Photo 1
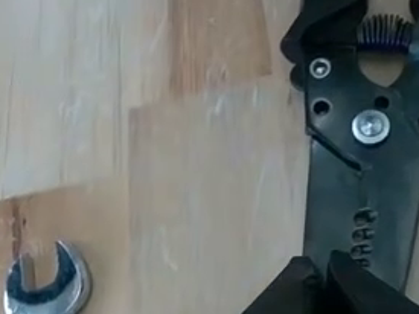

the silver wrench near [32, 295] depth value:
12 centimeters
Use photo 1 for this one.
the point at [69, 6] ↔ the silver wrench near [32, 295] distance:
8 centimeters
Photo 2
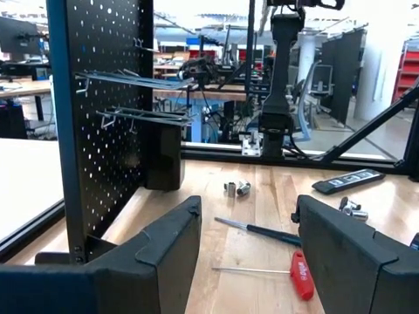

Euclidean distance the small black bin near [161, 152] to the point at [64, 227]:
19 centimeters
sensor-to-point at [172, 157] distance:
51 centimeters
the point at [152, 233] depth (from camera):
7 centimeters
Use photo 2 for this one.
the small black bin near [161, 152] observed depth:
51 centimeters
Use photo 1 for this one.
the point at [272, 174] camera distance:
11 centimeters
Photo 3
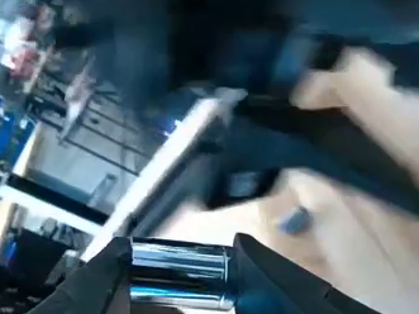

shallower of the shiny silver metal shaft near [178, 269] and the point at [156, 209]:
The shiny silver metal shaft near [178, 269]
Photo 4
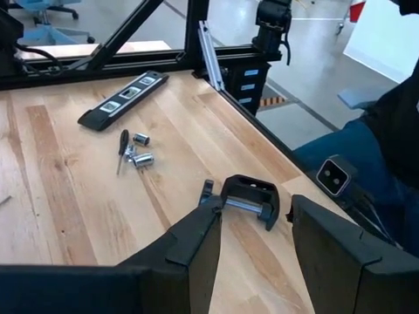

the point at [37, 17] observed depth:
252 centimeters
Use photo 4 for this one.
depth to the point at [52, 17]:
281 centimeters
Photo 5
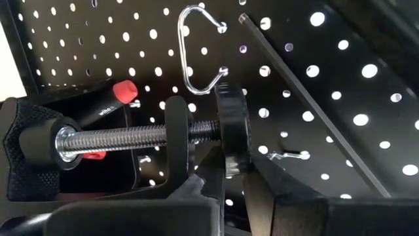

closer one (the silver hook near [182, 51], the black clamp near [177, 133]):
The black clamp
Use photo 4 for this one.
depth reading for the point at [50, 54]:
57 centimeters
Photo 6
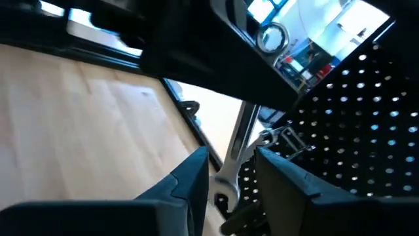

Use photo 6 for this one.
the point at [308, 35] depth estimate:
324 centimeters
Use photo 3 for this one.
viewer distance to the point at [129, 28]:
15 centimeters
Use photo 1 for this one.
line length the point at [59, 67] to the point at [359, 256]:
10 centimeters
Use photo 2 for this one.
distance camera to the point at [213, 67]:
271 centimeters
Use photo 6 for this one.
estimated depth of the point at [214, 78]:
11 centimeters
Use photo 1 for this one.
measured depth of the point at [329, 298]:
9 centimeters
